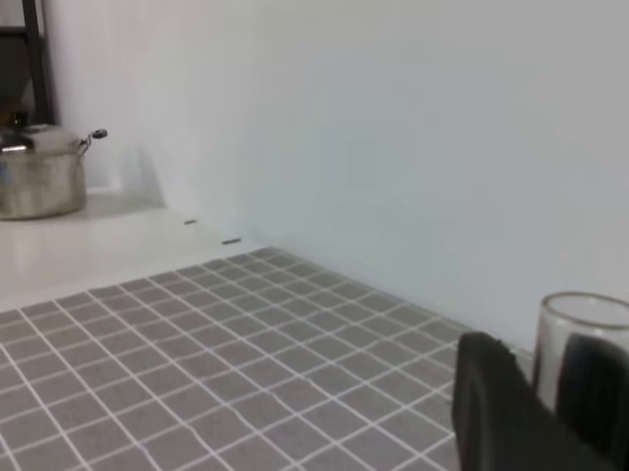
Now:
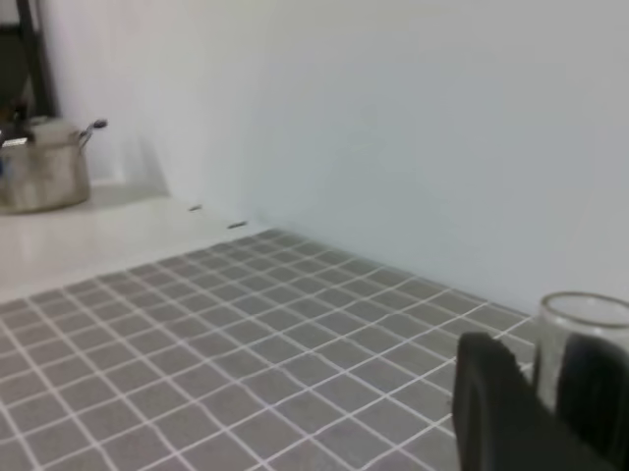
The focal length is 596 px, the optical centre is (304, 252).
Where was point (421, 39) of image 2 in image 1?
[419, 73]
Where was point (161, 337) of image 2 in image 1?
[153, 355]
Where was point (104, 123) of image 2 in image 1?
[104, 133]
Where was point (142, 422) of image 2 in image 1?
[131, 443]
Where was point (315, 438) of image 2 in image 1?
[303, 465]
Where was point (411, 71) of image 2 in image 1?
[409, 102]
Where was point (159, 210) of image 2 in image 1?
[155, 222]
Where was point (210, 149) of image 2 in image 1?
[208, 165]
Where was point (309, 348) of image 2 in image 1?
[298, 372]
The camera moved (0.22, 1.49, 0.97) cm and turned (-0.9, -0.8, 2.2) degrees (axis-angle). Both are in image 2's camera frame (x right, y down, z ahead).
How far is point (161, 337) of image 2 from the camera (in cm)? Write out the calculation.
Match in image 1: (153, 355)
Lens distortion: small
With the camera's turn undone = (153, 355) rotated by (0.9, 0.8, -2.2) degrees = (166, 351)
Parallax in y = 351 − 337 = 14 px
Pixels from centre = 351 − 252 = 99 px
Depth = (focal length × move down − pixels from centre × move ahead) ÷ parallax = (596 × 1.49 − 99 × 0.97) ÷ 14 = (888.04 − 96.03) ÷ 14 = 792.01 ÷ 14 = 56.6 cm
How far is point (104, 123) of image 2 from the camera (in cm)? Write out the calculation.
Match in image 1: (104, 133)
Lens distortion: small
With the camera's turn undone = (104, 133) rotated by (0.9, 0.8, -2.2) degrees = (108, 131)
Parallax in y = 131 − 123 = 8 px, too small to triangulate
Estimated depth ≈ 116.7 cm
